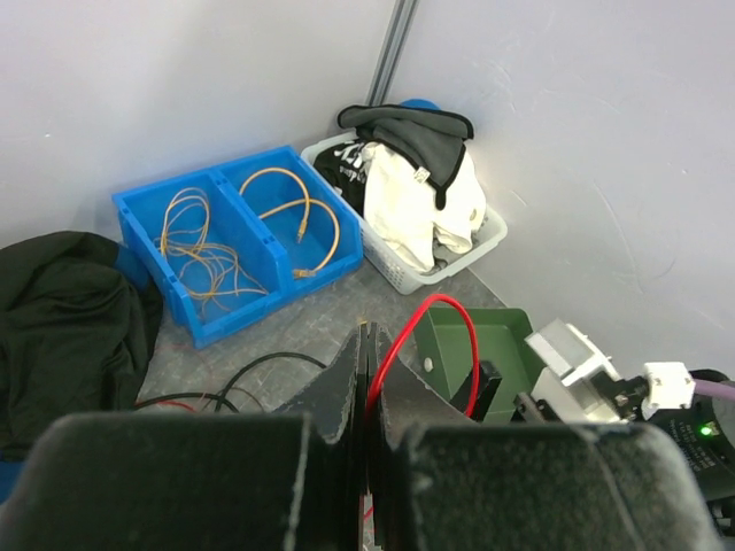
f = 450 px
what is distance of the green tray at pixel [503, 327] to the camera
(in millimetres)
It's 828 mm away.
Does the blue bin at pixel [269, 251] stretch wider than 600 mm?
Nope.
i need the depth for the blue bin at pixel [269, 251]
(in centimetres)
Estimated at 65.4 cm.
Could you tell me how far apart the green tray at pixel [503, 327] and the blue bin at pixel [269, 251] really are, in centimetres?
Just about 44.7 cm.
